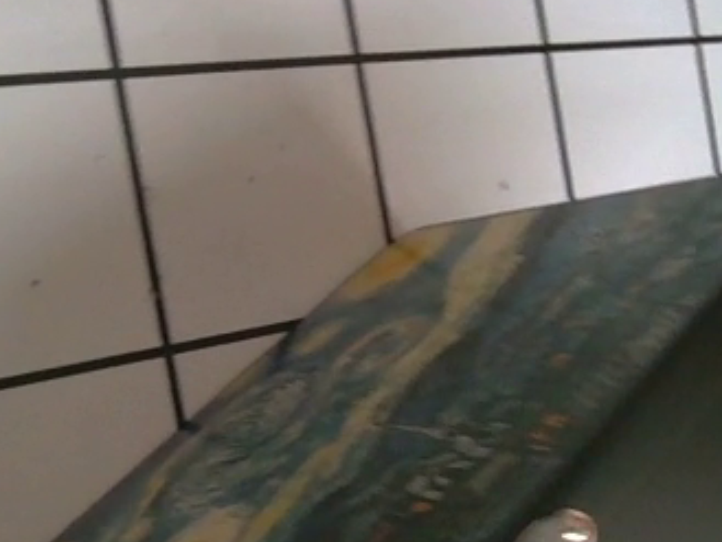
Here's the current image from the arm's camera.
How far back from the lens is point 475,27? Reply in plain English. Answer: Point 475,27 sits about 387 mm away.
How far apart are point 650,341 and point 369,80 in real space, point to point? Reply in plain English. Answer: Close to 205 mm.
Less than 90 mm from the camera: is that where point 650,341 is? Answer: no
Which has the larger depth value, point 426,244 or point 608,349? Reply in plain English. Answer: Farther: point 426,244
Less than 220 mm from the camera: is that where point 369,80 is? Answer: no
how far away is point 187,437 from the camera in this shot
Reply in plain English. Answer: It's roughly 292 mm from the lens.
